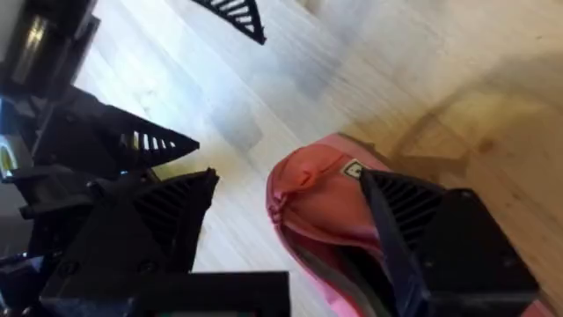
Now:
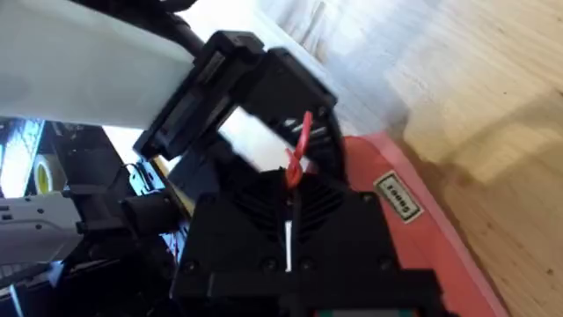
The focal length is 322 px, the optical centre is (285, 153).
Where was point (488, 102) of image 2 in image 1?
[517, 50]
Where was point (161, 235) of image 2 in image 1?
hidden
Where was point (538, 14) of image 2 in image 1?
out of view
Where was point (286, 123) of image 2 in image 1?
moved
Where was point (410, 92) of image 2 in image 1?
[420, 42]
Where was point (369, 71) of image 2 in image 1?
[371, 21]
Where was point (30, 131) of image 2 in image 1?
out of view
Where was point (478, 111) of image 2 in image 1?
[504, 61]
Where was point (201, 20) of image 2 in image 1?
out of view
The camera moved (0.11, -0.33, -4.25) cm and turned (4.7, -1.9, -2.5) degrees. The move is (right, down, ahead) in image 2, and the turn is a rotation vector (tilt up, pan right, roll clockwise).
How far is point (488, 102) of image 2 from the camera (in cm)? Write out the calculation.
In image 1: (517, 50)
Lens distortion: small
Corrected for the turn = (517, 50) rotated by (-4.7, 1.9, 2.5) degrees = (532, 87)
Disparity in x = 532 - 488 = 44 px
Pixels from centre = 532 - 285 = 247 px
Depth = (focal length * move right - pixels from centre * move ahead) / disparity = (322 * 0.11 - 247 * (-4.25)) / 44 = (35.42 - (-1049.75)) / 44 = 1085.17 / 44 = 24.7 cm
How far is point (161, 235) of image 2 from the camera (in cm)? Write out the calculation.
In image 1: hidden, so can't triangulate
Depth ~ 48.2 cm
